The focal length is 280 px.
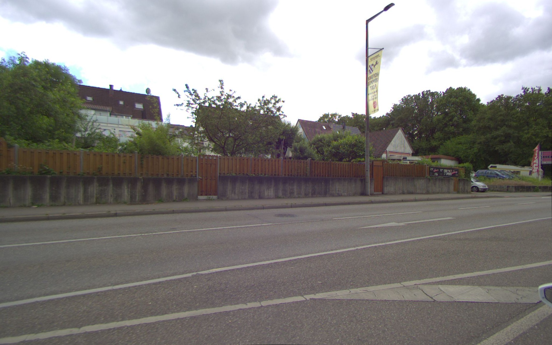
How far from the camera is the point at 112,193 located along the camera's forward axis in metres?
11.3

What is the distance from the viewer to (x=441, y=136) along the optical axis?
62654 mm

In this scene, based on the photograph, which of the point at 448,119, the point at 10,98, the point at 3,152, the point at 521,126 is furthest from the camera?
the point at 448,119

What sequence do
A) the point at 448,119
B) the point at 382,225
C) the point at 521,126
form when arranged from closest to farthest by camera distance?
the point at 382,225
the point at 521,126
the point at 448,119

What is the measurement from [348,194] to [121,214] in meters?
12.3

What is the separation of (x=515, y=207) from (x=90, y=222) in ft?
57.7

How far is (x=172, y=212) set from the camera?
9668 millimetres

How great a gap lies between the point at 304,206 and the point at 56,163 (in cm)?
966

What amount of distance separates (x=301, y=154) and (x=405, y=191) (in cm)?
813

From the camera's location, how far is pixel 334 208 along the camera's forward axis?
38.6 feet

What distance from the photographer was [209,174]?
44.3 ft

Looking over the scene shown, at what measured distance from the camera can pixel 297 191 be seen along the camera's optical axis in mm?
15977

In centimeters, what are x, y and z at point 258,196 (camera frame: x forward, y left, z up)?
(1477, 100, -111)

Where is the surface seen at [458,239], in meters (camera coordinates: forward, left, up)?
(6.59, -4.20, -1.46)

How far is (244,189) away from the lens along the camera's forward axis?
14.3 metres

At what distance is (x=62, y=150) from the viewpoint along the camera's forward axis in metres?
10.6

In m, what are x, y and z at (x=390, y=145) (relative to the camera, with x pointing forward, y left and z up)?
(44.90, -17.90, 4.51)

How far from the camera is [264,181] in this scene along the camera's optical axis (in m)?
14.9

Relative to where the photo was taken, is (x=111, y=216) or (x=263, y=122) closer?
(x=111, y=216)

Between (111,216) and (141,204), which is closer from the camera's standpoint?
(111,216)

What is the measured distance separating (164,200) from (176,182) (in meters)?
0.93

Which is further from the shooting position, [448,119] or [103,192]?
[448,119]

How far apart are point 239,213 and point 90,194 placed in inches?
238
